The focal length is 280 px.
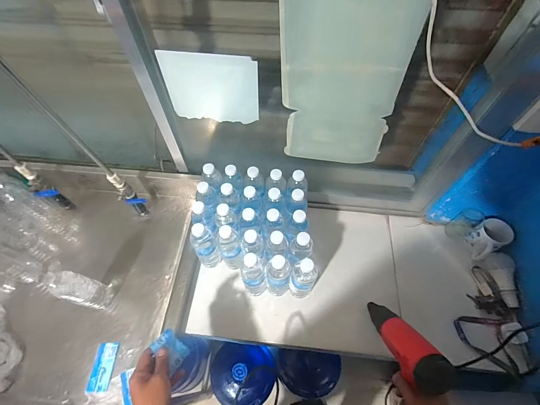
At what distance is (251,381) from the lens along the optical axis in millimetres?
1127

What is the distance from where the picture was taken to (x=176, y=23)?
783 millimetres

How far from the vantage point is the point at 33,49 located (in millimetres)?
875

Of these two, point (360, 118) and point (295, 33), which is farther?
point (360, 118)

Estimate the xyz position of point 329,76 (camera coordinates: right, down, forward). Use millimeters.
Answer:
(118, -251, 566)

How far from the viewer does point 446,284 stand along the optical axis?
2.768ft

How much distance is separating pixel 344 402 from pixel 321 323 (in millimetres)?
1072

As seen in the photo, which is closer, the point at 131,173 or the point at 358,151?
the point at 358,151

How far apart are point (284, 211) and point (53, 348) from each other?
2.227 feet

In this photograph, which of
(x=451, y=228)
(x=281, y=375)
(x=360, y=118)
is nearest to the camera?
(x=360, y=118)

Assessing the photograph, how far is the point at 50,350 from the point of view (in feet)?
2.31

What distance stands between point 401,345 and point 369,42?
0.58 meters

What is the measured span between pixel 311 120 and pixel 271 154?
18.9 centimetres

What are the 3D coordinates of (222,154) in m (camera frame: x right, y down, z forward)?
(-0.139, -0.139, 0.825)

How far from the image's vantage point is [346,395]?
149.8cm

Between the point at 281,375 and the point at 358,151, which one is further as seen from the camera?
the point at 281,375

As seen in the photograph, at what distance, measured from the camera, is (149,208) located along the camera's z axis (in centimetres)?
93.0

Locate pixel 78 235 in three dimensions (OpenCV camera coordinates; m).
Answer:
(-0.622, 0.106, 0.912)

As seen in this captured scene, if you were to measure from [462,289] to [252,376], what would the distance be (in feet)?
2.73

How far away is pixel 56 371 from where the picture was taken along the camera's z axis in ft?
2.22

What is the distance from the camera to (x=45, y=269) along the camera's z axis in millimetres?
824

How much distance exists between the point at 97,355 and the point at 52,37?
0.93 m

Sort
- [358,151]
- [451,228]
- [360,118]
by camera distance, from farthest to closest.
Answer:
1. [451,228]
2. [358,151]
3. [360,118]
